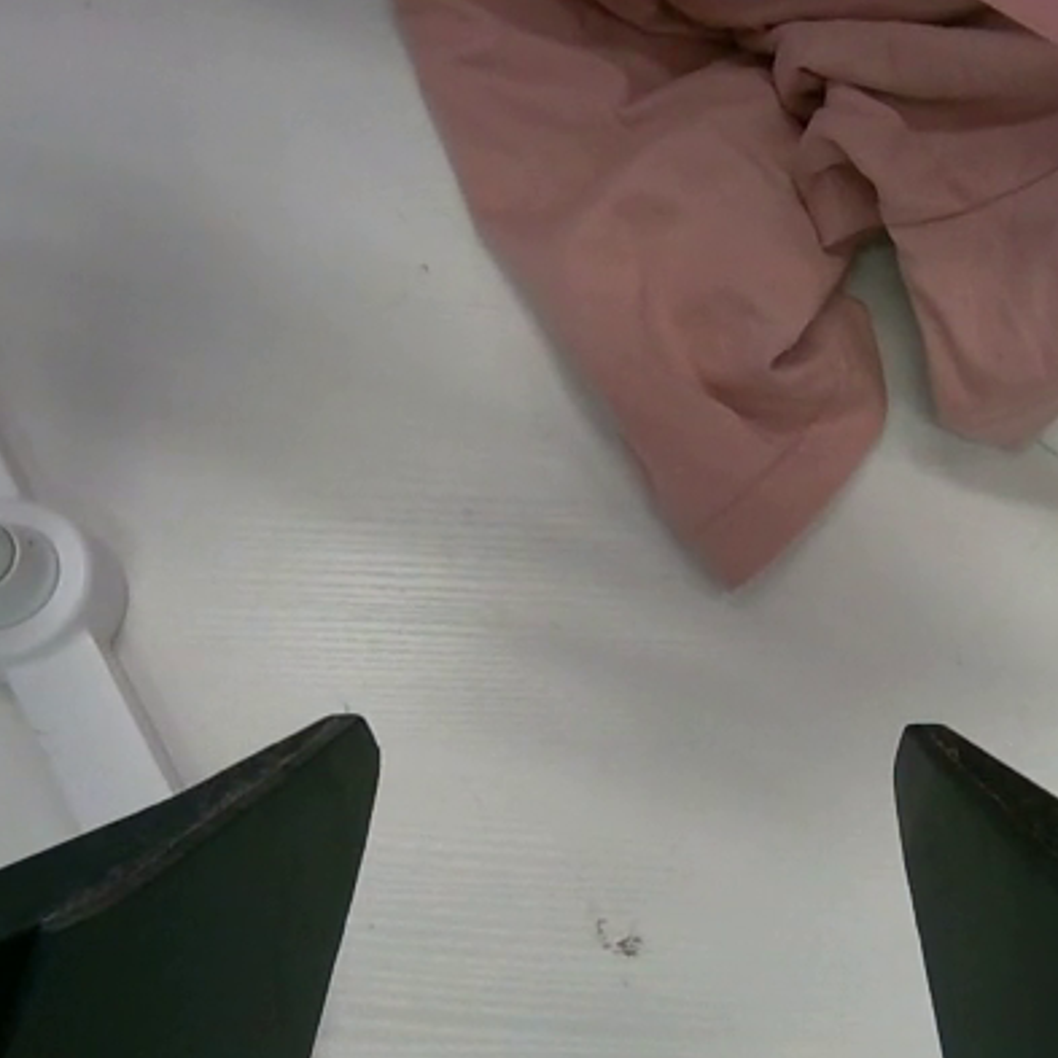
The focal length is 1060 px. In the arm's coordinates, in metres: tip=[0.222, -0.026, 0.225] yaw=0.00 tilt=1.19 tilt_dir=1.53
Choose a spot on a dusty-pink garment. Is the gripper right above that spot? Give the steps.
Dusty-pink garment: pixel (682, 135)
Spot straight below the gripper: (588, 862)
Offset right in the image ≈ 0.025 m
Offset up in the image ≈ 0.257 m
Image right, in the arm's axes = (cos(yaw), sin(yaw)) = (cos(0.00), sin(0.00)) = (1.000, 0.000)
Image up, in the arm's axes = (-sin(yaw), cos(yaw)) = (0.000, 1.000)
Move = offset right × image right + offset up × image up = 0.025 × (1.000, 0.000) + 0.257 × (0.000, 1.000) = (0.025, 0.257) m
Target = tip + move = (0.222, -0.026) + (0.025, 0.257) = (0.247, 0.231) m
Distance to move = √(0.025² + 0.257²) = 0.258 m
Lined up (within 0.02 m)? 0.258 ≥ 0.02, so no
